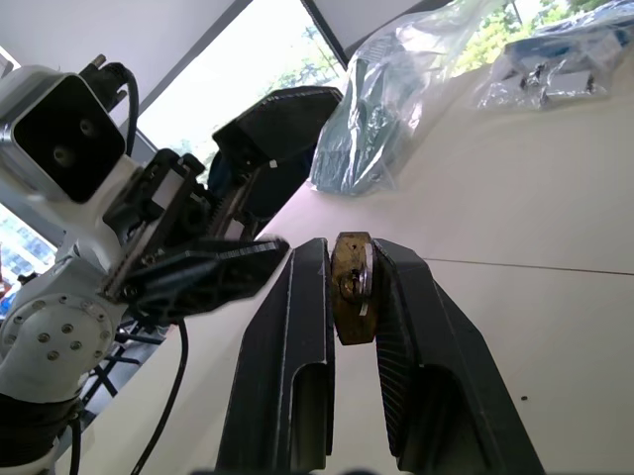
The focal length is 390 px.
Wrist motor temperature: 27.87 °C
What's the depth of point [480, 341] in this frame (mm)? No need to be exact. Number only.
Answer:
66
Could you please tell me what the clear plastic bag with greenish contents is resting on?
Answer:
It is resting on the pale tabletop.
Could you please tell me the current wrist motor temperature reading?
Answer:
The wrist motor temperature reading is 27.87 °C.
Of point [283, 136] and point [308, 251], which lies nearer to the camera?
Answer:
point [308, 251]
At what distance from the camera does point [455, 114] appear (mm)? No need to be exact. Number only.
Answer:
497
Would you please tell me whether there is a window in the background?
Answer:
Yes, there is a window in the background.
please estimate depth for the brass padlock at [352, 287]
Report lengths in mm. No need to be exact. Number only.
Answer:
86
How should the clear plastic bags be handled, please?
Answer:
Grip gently to avoid tearing the plastic.
